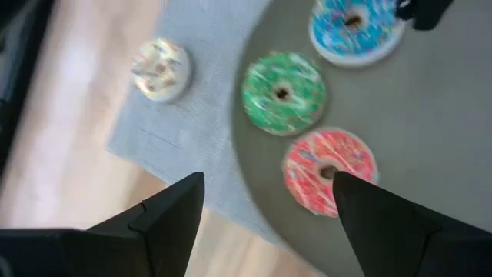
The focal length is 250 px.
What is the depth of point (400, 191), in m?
0.13
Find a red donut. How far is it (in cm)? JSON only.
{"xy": [328, 151], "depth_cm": 13.7}
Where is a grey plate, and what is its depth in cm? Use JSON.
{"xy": [410, 103], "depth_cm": 13.5}
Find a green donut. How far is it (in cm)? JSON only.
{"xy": [284, 93], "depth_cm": 14.5}
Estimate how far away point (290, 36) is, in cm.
15.8
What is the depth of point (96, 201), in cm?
23.1
